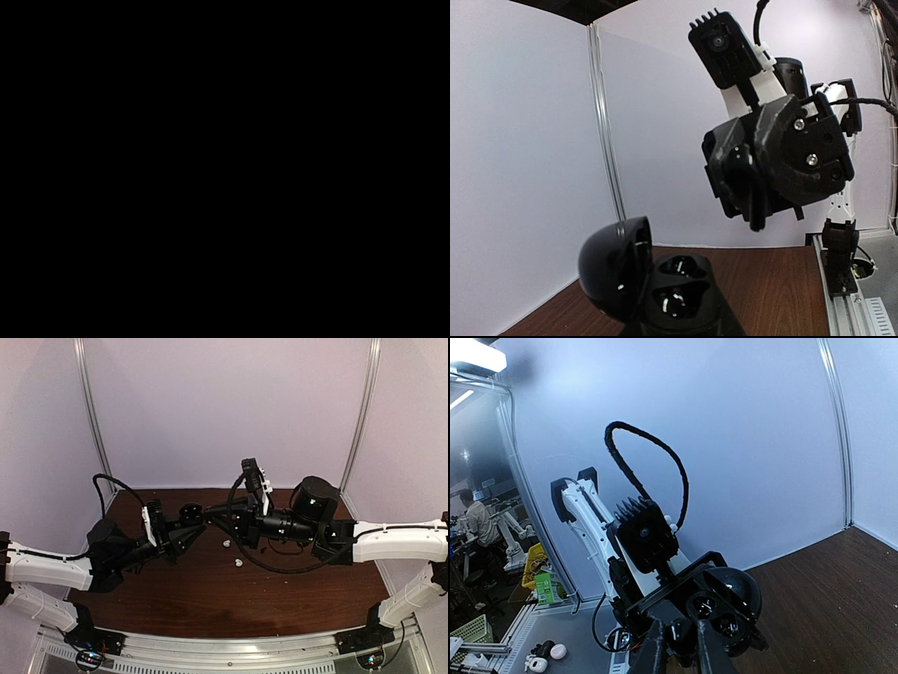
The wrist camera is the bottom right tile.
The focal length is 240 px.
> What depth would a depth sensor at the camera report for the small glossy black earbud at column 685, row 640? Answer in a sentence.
The range from the camera to the small glossy black earbud at column 685, row 640 is 13.4 centimeters.
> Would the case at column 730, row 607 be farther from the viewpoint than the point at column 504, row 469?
no
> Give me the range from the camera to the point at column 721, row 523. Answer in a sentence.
The point at column 721, row 523 has a depth from the camera of 70.4 centimeters.
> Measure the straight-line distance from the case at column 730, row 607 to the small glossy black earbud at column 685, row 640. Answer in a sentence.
The direct distance between the case at column 730, row 607 and the small glossy black earbud at column 685, row 640 works out to 3.7 centimeters.
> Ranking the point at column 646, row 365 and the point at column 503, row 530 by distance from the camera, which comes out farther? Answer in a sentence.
Ranking the point at column 646, row 365 and the point at column 503, row 530 by depth, the farther comes out as the point at column 503, row 530.
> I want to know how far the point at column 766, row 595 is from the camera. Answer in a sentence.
Looking through the camera, the point at column 766, row 595 is about 54.7 centimeters away.
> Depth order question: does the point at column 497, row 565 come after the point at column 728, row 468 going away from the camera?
yes
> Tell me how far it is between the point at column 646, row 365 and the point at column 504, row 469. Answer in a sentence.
Between the point at column 646, row 365 and the point at column 504, row 469, the distance is 55.7 centimeters.
